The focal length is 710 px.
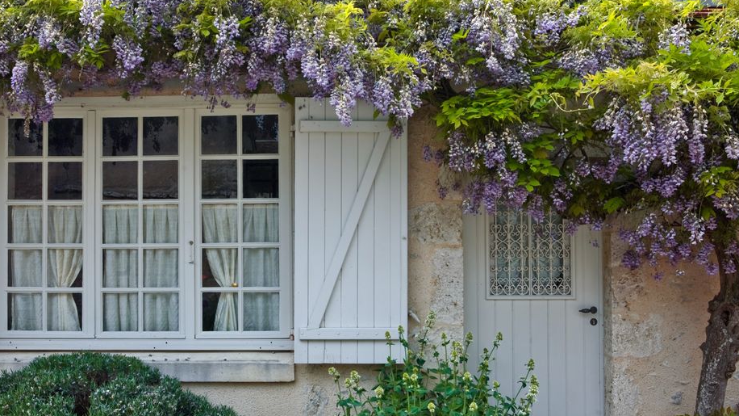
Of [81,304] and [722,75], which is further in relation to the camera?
[81,304]

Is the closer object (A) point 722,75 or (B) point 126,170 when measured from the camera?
(A) point 722,75

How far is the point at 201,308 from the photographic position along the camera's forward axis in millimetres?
4330

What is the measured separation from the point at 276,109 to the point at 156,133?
30.5 inches

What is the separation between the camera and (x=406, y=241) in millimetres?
4065

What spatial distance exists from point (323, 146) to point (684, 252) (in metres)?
2.02

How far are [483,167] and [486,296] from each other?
1.06 meters

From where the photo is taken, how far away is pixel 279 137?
171 inches

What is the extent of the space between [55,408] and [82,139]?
5.63ft

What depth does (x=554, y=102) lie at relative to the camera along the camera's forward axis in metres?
3.50

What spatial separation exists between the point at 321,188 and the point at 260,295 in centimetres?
83

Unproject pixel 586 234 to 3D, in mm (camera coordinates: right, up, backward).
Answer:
(1338, -164, -4423)

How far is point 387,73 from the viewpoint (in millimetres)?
3478

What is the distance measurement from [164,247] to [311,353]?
1.14 m

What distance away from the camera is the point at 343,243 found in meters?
4.04

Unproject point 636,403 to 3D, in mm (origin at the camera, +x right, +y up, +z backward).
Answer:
(1594, -1169, -4296)

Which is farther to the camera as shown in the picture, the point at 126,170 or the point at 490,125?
the point at 126,170

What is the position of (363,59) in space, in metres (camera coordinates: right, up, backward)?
(-0.03, 0.73, -3.48)

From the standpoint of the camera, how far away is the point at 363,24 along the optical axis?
3.56 meters

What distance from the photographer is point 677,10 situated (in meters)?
3.80

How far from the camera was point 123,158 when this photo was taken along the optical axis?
4348mm
